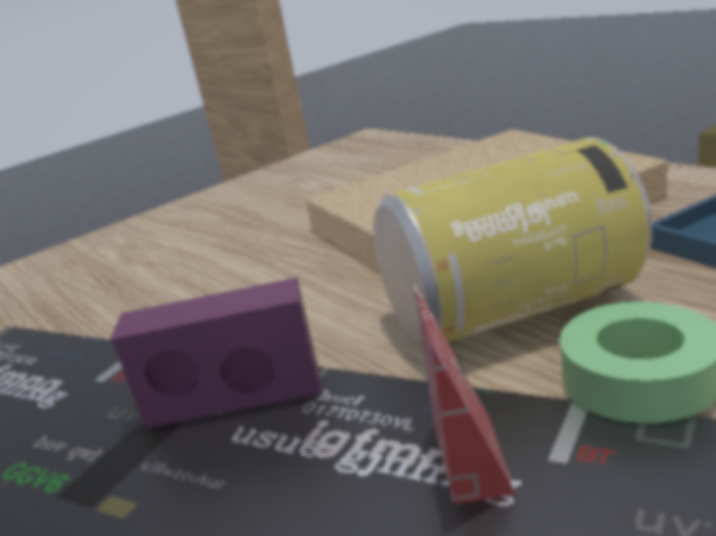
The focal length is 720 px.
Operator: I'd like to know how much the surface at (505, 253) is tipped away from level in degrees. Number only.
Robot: 71
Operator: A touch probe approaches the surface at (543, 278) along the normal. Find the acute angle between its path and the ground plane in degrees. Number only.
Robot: 8
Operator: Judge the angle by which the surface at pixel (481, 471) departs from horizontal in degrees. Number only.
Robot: 90
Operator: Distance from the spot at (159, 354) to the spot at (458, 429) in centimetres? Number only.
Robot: 14.7
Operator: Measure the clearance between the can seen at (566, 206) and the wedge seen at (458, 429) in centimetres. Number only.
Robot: 3.6
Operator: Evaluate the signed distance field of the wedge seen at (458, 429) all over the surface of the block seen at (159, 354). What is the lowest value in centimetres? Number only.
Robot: 5.9
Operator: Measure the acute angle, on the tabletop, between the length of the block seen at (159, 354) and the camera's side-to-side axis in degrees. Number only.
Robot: 6
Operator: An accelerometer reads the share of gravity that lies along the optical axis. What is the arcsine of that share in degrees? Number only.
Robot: 23
